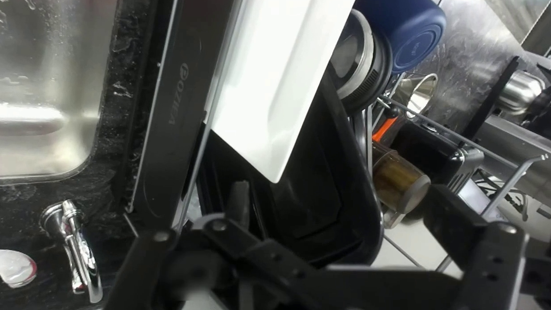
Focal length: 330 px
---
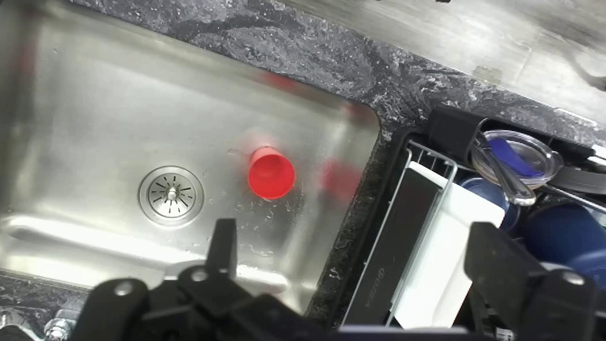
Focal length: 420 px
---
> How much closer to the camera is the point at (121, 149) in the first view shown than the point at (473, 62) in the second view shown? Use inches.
48.7
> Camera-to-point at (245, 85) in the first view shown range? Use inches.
10.1
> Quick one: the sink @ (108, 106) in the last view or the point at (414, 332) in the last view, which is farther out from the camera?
sink @ (108, 106) in the last view
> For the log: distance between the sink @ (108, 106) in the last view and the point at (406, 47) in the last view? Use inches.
46.6
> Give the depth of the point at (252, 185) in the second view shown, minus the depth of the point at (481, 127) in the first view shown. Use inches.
-32.9
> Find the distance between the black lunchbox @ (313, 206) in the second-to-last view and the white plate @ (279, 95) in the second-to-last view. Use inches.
3.9
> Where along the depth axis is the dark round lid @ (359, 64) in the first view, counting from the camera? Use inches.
11.4
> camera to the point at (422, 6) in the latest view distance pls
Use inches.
61.5
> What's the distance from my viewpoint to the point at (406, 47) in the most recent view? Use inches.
62.0
